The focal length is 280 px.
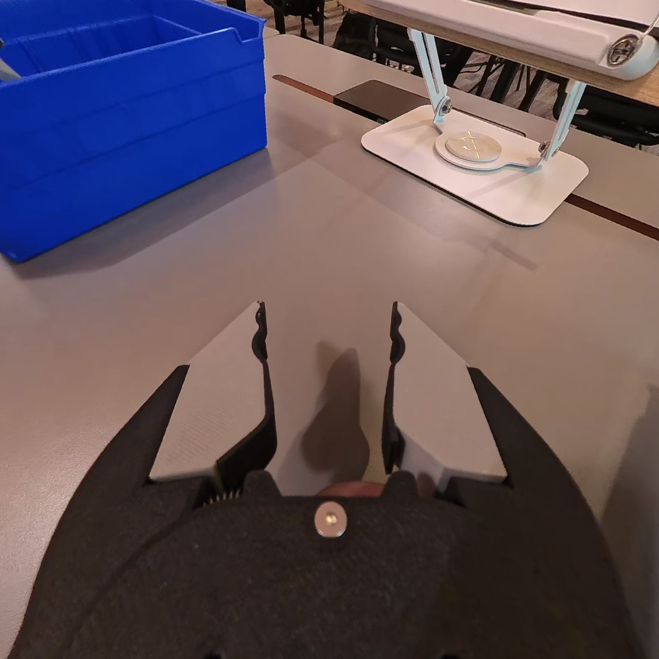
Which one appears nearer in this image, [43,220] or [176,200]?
[43,220]

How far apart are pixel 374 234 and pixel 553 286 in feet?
0.504

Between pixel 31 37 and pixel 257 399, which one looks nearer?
pixel 257 399

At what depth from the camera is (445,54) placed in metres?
1.600

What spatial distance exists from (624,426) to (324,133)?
402mm

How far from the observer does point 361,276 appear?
0.744ft

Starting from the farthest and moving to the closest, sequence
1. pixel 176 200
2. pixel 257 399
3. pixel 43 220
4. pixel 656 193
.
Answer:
pixel 656 193, pixel 176 200, pixel 43 220, pixel 257 399

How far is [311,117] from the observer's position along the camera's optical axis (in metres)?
0.373

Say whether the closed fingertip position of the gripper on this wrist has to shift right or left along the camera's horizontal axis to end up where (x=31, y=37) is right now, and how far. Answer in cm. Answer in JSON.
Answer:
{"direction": "left", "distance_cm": 29.6}

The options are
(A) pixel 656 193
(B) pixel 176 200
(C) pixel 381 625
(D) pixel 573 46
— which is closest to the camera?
(C) pixel 381 625

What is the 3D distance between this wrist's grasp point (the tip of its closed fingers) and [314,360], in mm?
50

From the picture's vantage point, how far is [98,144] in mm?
209

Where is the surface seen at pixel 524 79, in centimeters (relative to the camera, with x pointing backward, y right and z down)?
(-237.0, 167.2, -214.6)

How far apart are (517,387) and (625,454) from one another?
63 mm

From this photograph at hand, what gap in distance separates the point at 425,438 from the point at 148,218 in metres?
0.299

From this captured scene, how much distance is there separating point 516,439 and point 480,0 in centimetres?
27.4

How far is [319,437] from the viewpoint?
0.160 metres

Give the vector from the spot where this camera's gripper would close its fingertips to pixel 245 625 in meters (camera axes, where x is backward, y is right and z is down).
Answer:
(0.114, -0.011, 0.056)

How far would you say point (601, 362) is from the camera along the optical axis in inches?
7.48

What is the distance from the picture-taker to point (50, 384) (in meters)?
0.172

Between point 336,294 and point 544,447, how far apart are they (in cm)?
16.6

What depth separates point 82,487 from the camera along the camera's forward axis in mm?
58

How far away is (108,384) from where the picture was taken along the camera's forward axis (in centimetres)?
17.4

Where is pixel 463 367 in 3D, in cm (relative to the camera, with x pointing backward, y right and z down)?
(-9.1, 4.4, 1.3)

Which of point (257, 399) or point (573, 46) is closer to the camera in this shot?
point (257, 399)

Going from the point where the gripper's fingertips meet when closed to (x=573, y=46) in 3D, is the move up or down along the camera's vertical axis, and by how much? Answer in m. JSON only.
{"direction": "up", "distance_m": 0.144}

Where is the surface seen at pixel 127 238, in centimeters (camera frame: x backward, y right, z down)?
(-24.3, -17.8, -8.0)
